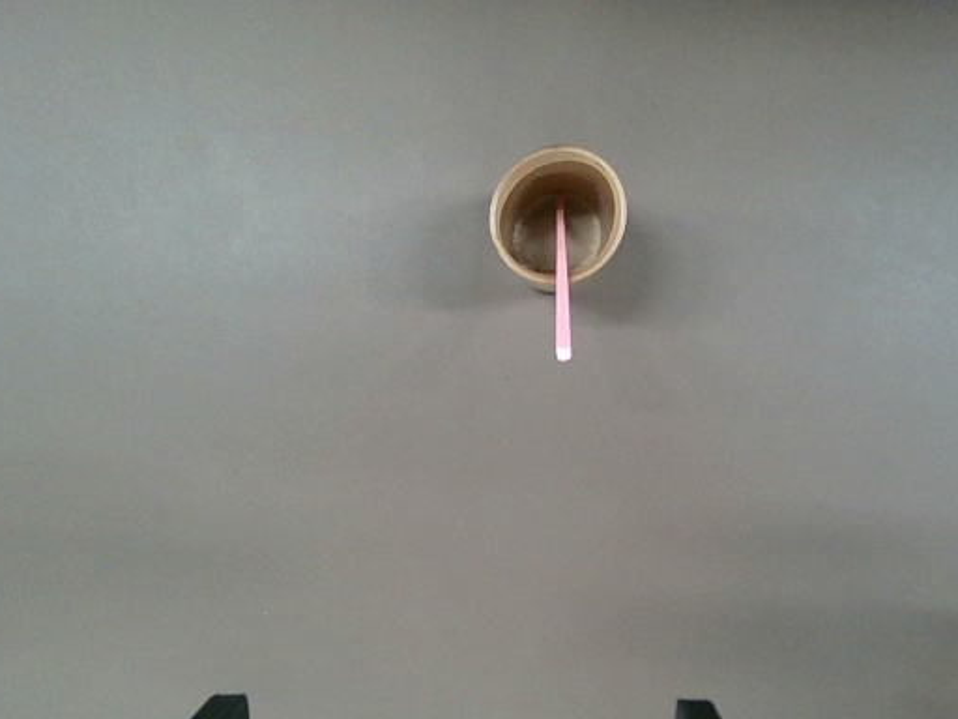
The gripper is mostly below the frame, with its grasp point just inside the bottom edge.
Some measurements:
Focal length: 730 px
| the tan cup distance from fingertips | 38.7 cm |
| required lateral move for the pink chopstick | right |
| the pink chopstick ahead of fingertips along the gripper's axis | 36.2 cm |
